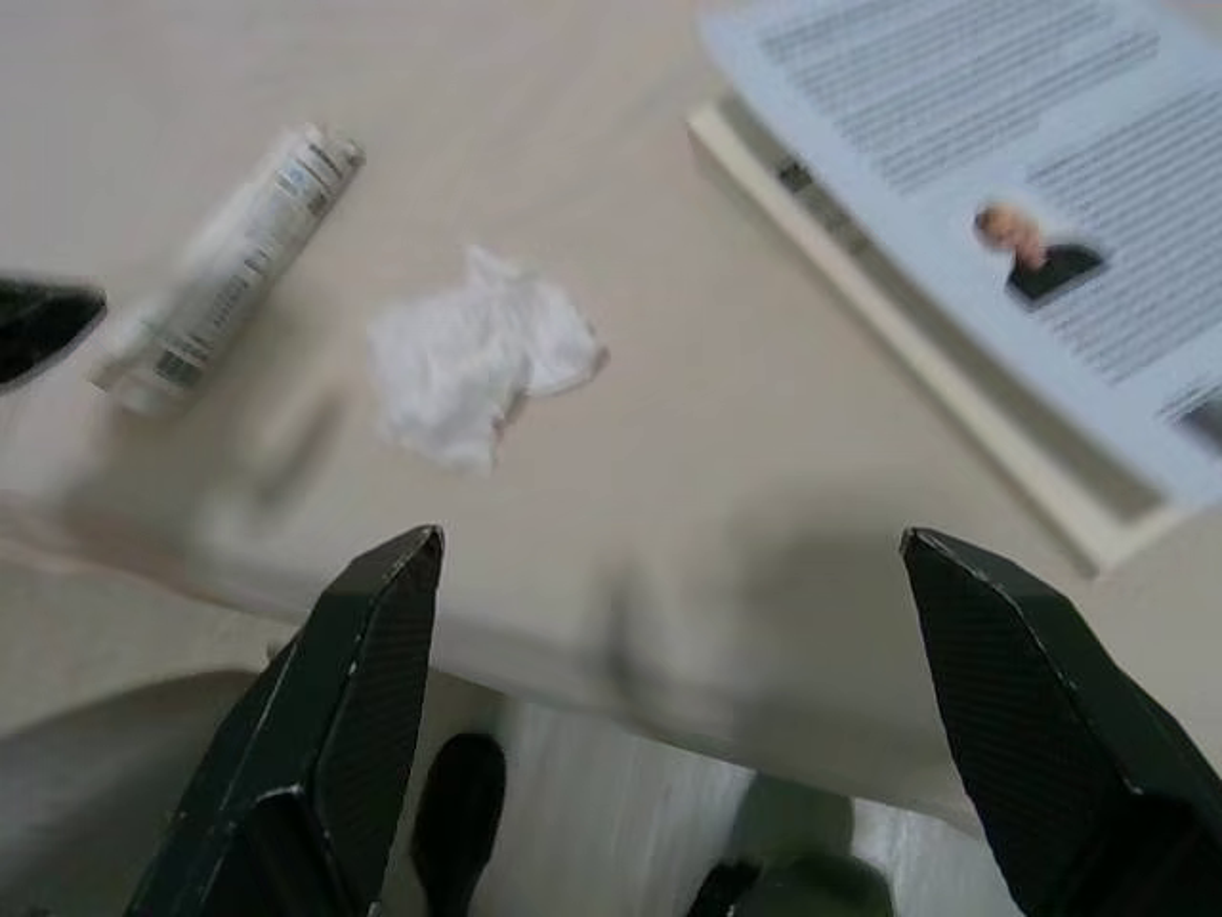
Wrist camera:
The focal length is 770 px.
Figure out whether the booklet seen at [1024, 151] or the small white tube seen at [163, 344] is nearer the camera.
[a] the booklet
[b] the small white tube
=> a
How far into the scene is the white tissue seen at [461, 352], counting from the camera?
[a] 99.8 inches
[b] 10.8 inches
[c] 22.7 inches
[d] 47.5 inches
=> b
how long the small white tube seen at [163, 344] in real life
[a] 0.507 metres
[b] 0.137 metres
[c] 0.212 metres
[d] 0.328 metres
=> b
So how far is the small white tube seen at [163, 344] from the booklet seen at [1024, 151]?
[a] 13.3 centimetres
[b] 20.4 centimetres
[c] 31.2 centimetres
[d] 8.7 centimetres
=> c
